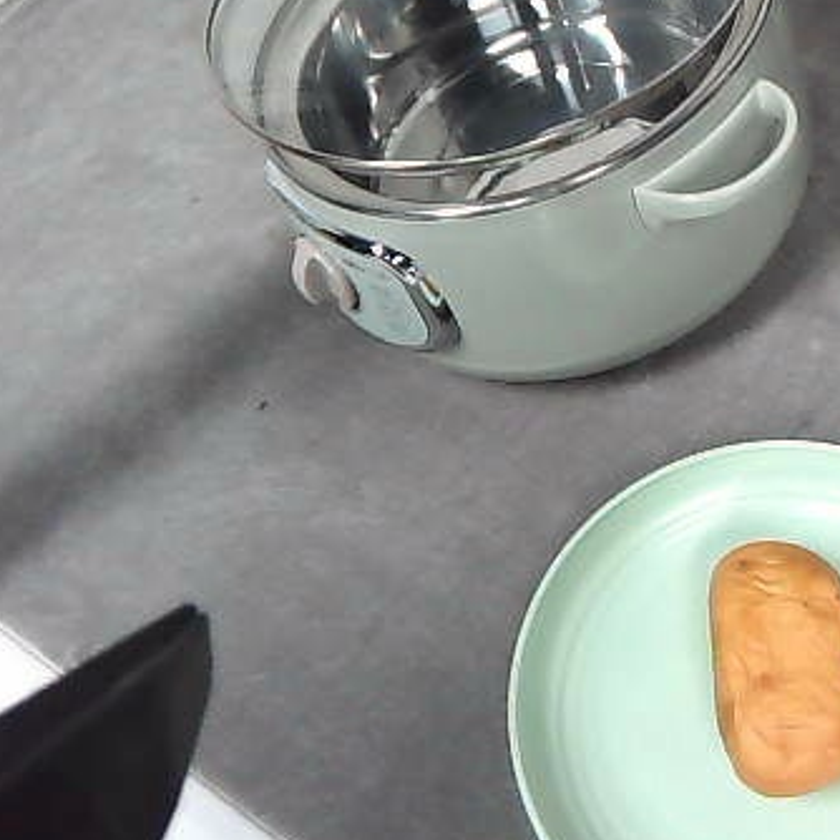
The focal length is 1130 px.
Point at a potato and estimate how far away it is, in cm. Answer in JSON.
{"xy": [790, 662], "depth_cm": 39.2}
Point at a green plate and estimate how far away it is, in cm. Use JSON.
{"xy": [622, 750], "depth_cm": 43.1}
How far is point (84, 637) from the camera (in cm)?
53.4
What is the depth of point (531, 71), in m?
0.58
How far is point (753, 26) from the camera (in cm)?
44.5
